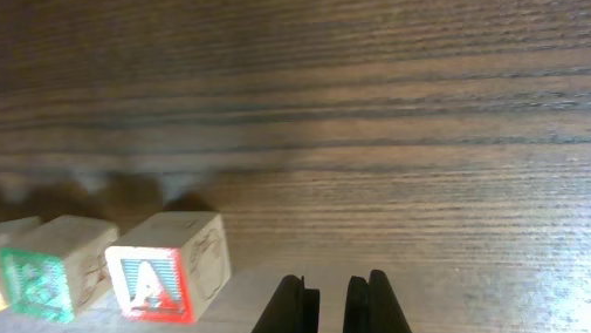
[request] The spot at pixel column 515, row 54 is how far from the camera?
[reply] 111 mm.
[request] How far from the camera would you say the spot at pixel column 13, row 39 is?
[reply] 158 mm.
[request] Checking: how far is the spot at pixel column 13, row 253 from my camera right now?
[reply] 151 mm.
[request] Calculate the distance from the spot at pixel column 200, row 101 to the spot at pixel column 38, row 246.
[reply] 86 mm.
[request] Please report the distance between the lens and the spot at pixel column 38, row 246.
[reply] 151 mm.
